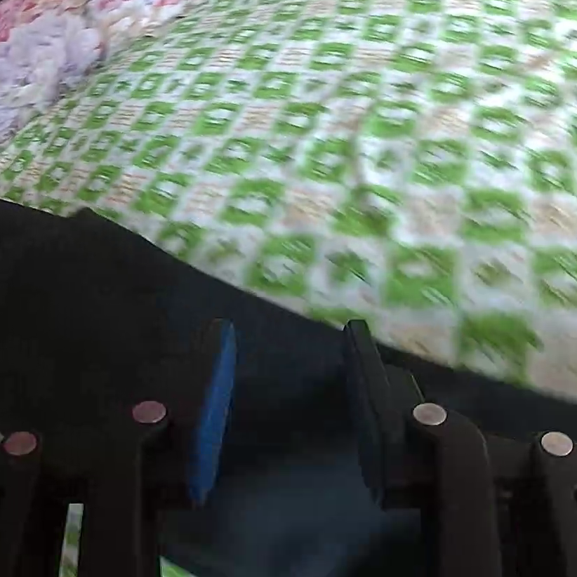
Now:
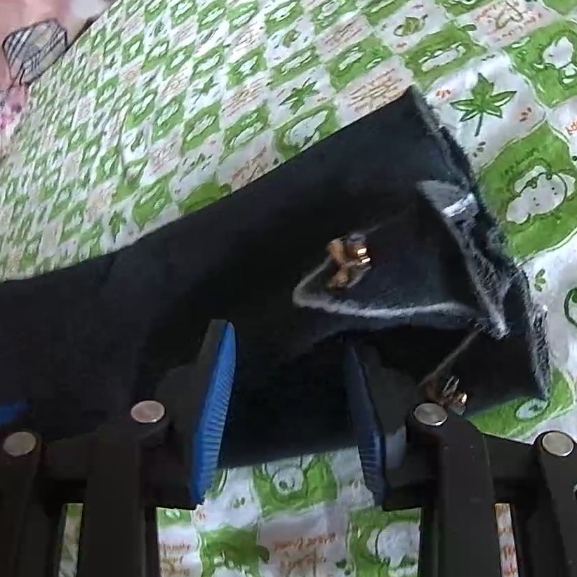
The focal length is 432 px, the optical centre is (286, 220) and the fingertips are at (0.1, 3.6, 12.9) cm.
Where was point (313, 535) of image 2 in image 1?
out of view
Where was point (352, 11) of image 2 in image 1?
out of view
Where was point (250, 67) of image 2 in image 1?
[554, 173]
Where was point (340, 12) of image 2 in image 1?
out of view
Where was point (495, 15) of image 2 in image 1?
out of view
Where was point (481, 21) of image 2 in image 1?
out of view
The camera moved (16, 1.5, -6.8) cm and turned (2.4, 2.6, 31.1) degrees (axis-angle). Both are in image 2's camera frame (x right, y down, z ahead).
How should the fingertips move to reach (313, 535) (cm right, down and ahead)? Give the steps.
Match in image 1: out of view, so can't triangulate
Estimated depth: about 12.2 cm
Right of the camera: about 1.0 cm
Down from the camera: about 11.1 cm
Offset = (right, down, depth) - fingertips = (1.0, 11.1, 12.2) - (0.1, 3.6, 12.9) = (0.9, 7.5, -0.7) cm
Would the fingertips close on that exact spot? no
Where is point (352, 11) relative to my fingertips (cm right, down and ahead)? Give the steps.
Match in image 1: out of view, so can't triangulate
Estimated depth: about 28.3 cm
Right of the camera: about 4.7 cm
Down from the camera: about -15.1 cm
Offset = (right, down, depth) - fingertips = (4.7, -15.1, 28.3) - (0.1, 3.6, 12.9) = (4.6, -18.7, 15.4) cm
Would the fingertips close on that exact spot? no
